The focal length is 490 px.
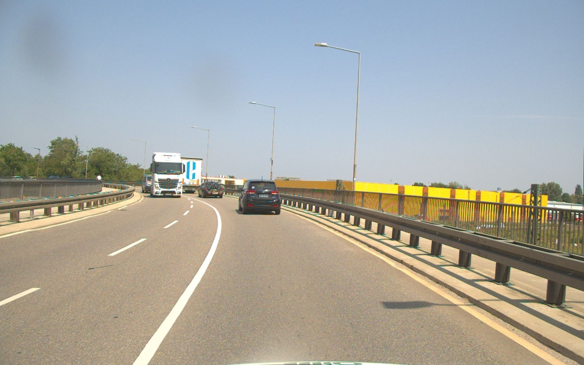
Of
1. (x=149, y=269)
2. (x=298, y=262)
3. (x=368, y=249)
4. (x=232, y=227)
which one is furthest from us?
(x=232, y=227)

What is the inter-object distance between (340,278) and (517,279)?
268 cm

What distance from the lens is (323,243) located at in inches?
479

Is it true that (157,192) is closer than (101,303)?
No

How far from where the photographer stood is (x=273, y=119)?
47.9m

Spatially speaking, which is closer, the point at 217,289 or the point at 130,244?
the point at 217,289

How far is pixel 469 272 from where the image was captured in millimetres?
8057

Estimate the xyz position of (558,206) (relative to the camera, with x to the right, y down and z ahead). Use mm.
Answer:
(5543, 549, 10384)

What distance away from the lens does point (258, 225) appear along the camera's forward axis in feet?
54.3

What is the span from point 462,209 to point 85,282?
442 inches

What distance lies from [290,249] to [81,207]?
1444 centimetres

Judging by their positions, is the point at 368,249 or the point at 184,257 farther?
the point at 368,249

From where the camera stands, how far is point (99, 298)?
6.25 metres

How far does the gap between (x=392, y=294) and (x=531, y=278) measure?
2487mm

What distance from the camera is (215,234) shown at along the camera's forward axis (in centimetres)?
1376

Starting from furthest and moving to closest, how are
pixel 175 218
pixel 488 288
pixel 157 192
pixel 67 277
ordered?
pixel 157 192 > pixel 175 218 > pixel 67 277 > pixel 488 288

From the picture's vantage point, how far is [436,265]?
8719 millimetres

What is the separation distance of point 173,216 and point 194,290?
1405cm

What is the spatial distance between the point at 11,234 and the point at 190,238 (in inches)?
187

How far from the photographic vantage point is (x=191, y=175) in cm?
5574

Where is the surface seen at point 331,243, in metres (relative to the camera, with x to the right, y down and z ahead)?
(0.87, 1.51, 12.11)

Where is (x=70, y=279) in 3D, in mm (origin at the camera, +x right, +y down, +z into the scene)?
(-3406, 1430, 7397)

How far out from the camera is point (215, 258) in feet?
30.9
